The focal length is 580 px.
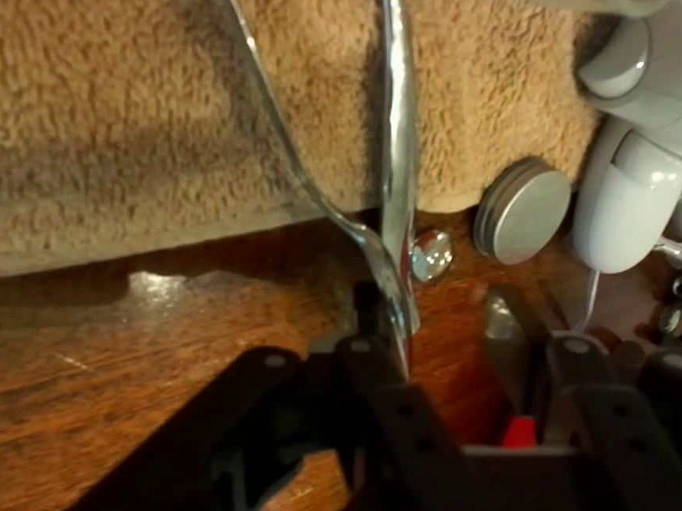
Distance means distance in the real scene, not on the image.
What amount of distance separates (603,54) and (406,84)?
99 millimetres

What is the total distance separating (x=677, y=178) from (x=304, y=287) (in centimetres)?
16.8

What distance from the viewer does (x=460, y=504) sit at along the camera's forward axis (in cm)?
7.4

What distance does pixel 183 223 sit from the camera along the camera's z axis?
14.6 cm

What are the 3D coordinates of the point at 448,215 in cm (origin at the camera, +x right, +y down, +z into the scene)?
(4.1, -1.5, 21.9)

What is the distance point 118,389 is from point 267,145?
7.8 centimetres

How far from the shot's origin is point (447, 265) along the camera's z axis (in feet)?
0.731

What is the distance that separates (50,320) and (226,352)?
52 mm

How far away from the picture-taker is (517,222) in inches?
8.96

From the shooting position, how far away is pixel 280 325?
0.183 m

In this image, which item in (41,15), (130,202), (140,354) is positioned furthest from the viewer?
(140,354)

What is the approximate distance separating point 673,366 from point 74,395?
14.1 cm

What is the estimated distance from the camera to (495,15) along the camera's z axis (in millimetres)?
185

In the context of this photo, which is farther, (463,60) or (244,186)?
(463,60)

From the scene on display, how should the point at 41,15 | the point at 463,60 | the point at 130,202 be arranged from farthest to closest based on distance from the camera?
1. the point at 463,60
2. the point at 130,202
3. the point at 41,15

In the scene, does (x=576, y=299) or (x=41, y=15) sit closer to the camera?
(x=41, y=15)

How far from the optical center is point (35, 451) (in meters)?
0.148

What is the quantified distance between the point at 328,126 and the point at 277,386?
79 millimetres

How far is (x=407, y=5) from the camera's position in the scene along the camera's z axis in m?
0.162

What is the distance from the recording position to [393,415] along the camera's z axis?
9.5cm

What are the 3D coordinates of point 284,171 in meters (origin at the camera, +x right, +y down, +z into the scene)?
(-0.016, -0.023, 0.158)

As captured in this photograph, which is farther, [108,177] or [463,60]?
[463,60]

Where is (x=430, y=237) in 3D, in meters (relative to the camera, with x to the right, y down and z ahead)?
(0.033, -0.007, 0.213)
